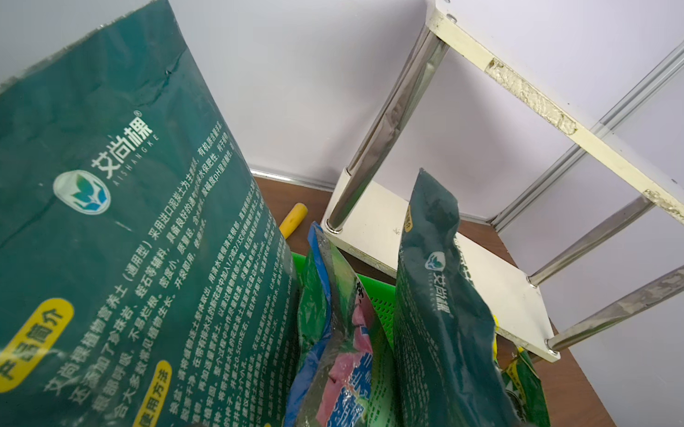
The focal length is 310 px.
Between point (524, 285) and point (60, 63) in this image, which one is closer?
point (60, 63)

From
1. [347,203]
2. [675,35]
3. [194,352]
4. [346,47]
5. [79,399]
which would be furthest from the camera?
[675,35]

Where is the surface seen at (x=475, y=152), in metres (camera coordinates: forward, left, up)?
(0.714, -0.307, 0.127)

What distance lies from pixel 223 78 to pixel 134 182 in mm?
387

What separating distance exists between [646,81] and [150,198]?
2.985 feet

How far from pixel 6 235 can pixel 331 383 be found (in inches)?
6.52

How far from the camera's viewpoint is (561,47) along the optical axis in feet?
1.860

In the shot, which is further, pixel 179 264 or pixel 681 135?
pixel 681 135

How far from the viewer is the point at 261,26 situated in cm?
45.1

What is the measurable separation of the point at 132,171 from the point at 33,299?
6.2cm

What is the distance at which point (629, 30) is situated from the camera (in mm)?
573

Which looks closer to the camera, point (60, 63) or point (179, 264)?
point (60, 63)

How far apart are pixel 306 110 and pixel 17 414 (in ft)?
1.641

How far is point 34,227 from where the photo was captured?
0.108 metres

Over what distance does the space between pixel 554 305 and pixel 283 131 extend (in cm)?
72.9

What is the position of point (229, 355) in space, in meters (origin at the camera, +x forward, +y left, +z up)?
(0.179, 0.066, -0.078)

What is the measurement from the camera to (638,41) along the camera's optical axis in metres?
0.591

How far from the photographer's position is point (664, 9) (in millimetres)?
559

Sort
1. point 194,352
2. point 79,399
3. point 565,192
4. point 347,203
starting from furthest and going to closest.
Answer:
point 565,192 > point 347,203 > point 194,352 > point 79,399

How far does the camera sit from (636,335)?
58.4 centimetres

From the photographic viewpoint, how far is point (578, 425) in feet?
1.745

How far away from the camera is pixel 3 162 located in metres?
0.105

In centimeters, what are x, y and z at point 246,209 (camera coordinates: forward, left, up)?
(22.6, 6.8, 0.1)
